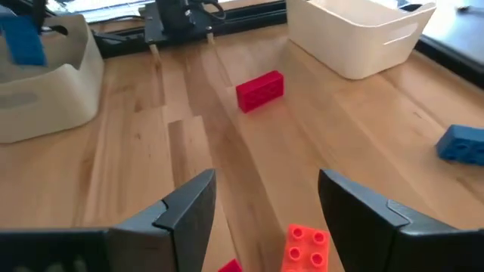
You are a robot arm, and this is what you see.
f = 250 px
To find the orange block at <306, 249> in the image after spotting the blue block at <459, 146>, should I look left or right?
Answer: left
In top-left-origin pixel coordinates, would checking whether the y of the orange block at <306, 249> exceeds the y of the blue block at <459, 146> return true?
Answer: yes
If the blue block at <459, 146> slid into the orange block at <306, 249>, which way would the orange block at <306, 249> get knocked from the camera's view, right or left?
Answer: left
